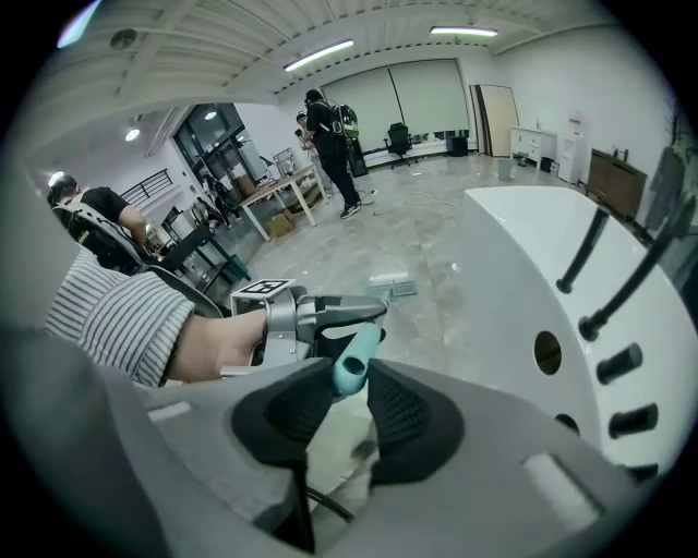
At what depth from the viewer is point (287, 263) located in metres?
1.826

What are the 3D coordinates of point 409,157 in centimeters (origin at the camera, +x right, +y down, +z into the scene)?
(152.7, -315.2, 357.4)

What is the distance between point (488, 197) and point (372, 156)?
14.202 ft

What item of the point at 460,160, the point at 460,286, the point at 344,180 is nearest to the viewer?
the point at 460,286

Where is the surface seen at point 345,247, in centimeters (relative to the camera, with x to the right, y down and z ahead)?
(-5.5, -30.9, 163.3)

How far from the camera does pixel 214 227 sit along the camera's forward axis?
4.689m

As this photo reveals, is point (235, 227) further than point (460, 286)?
Yes

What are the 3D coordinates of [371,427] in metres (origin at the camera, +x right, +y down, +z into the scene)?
(0.093, 0.668, 0.584)

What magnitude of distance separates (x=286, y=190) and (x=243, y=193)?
2.251 m

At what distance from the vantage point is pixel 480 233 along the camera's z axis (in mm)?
551

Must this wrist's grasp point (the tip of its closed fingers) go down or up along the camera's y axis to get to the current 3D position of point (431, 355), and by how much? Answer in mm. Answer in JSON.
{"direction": "down", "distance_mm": 329}

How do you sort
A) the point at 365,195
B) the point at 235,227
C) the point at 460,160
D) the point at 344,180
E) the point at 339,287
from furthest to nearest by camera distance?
1. the point at 235,227
2. the point at 460,160
3. the point at 365,195
4. the point at 344,180
5. the point at 339,287

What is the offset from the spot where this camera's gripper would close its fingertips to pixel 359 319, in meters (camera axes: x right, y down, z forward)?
(0.018, -0.001, 0.095)

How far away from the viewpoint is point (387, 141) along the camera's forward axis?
3458mm

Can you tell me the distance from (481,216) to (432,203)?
1.482 meters

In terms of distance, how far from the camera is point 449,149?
10.396ft

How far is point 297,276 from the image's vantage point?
5.151ft

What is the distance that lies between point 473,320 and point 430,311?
0.248 meters

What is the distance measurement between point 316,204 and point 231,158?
4.485 meters

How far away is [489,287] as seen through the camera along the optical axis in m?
0.534

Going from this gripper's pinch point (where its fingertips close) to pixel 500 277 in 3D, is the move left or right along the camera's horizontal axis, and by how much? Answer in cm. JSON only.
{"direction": "right", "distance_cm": 51.6}

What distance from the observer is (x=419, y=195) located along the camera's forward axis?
199.2 centimetres

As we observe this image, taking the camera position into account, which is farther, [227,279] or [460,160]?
[460,160]

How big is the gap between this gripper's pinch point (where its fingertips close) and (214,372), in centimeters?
13.2

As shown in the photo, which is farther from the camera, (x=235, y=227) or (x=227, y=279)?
(x=235, y=227)

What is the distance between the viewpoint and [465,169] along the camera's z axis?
234.5 centimetres

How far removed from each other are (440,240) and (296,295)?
1.379 meters
